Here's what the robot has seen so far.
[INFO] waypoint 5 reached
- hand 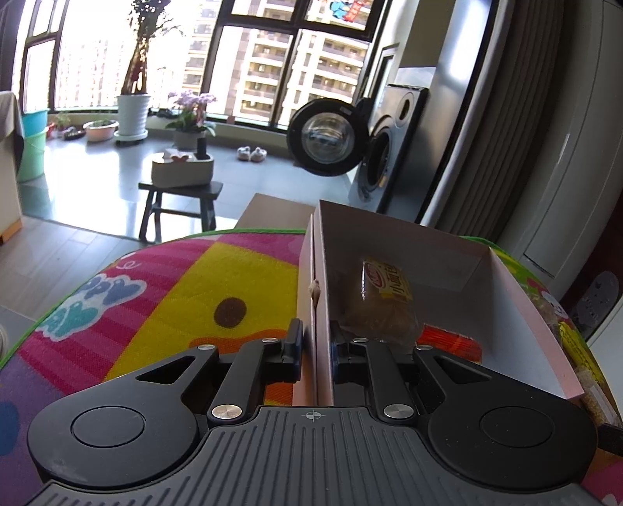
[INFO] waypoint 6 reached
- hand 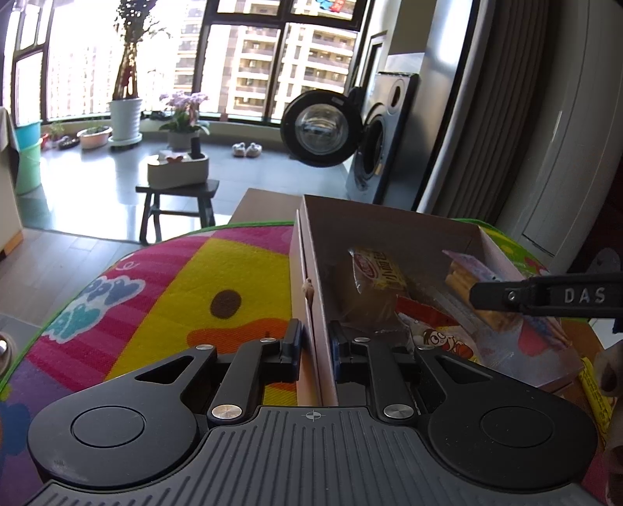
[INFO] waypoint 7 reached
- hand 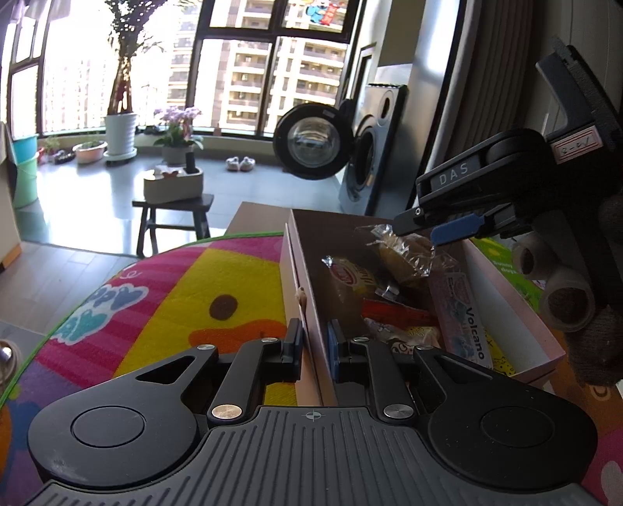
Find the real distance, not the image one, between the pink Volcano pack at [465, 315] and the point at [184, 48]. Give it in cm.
286
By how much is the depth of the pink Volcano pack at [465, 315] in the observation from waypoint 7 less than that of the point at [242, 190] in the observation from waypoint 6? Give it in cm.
146
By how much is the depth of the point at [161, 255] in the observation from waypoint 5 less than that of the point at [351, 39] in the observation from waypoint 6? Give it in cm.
174
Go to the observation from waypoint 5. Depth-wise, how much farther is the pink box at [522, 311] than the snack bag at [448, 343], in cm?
4
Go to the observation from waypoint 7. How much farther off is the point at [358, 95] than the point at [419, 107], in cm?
105
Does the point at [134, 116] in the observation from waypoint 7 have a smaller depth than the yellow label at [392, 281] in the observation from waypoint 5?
No
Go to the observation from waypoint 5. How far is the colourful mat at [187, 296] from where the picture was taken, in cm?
20
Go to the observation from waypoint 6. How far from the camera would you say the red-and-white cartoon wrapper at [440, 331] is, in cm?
18
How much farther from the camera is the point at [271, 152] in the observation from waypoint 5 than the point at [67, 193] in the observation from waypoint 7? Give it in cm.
101
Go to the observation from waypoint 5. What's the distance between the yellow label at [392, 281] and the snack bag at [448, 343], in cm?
7
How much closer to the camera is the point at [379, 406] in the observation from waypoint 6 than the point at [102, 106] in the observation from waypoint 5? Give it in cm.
207
